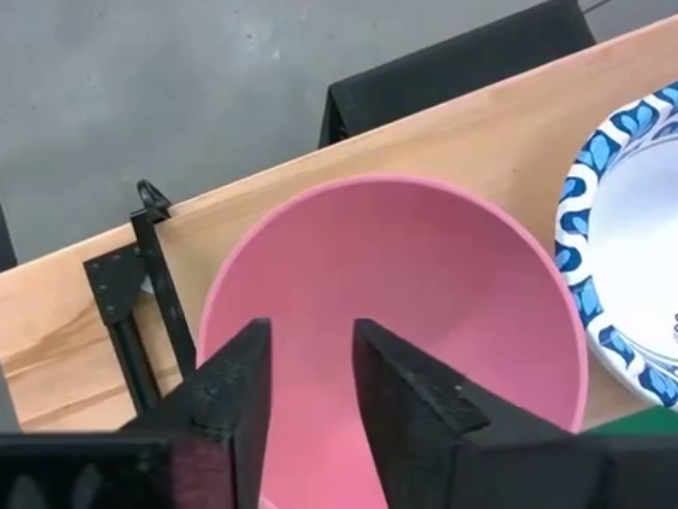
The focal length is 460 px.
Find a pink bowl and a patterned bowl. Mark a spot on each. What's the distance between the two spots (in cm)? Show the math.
Pink bowl: at (385, 248), depth ≈ 22.7 cm
Patterned bowl: at (638, 233), depth ≈ 25.8 cm
Gap across the image ≈ 15.2 cm
Depth gap = 25.8 - 22.7 = 3.1 cm
Total distance = sqrt(gap across the image^2 + depth gap^2) = sqrt(15.2^2 + 3.1^2) = 15.5 cm
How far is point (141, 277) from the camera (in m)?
0.411
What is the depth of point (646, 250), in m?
0.258
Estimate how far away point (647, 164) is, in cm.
25.5
